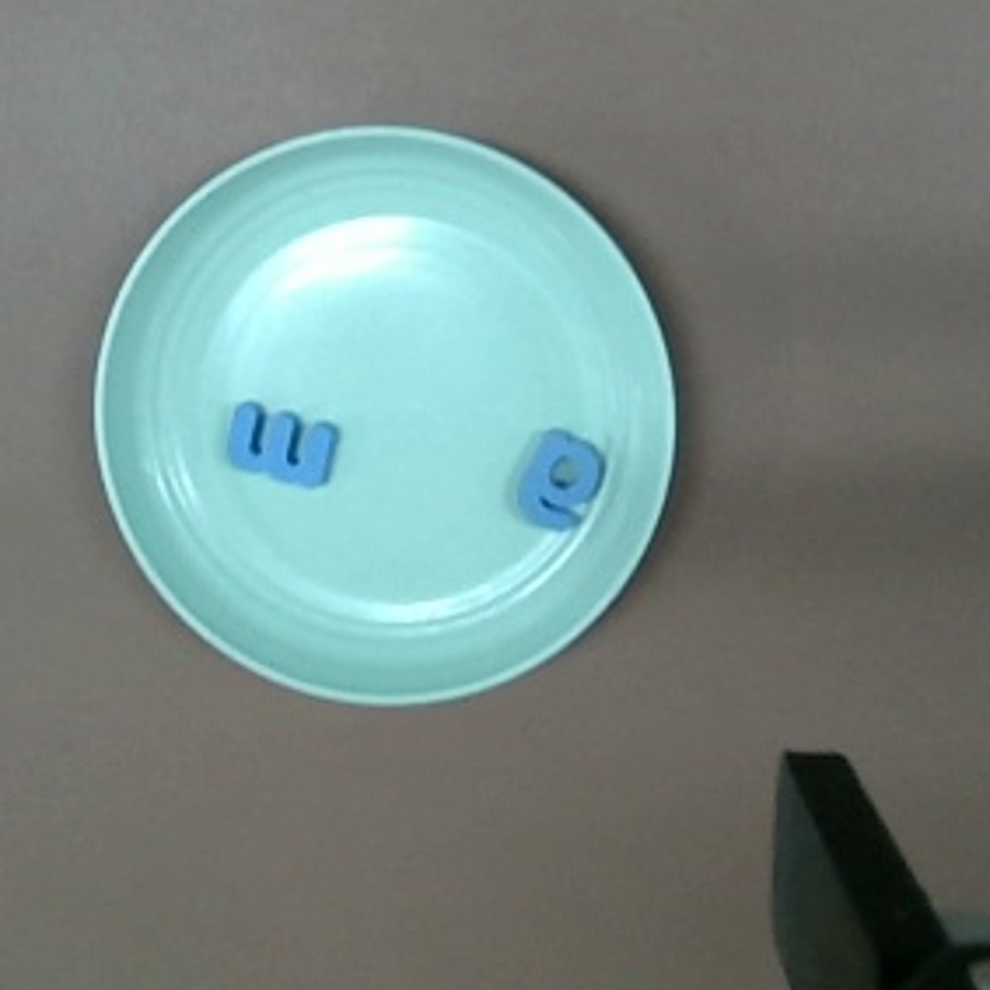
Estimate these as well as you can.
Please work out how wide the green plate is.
19.8 centimeters.
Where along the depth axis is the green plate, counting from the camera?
47.8 centimeters.
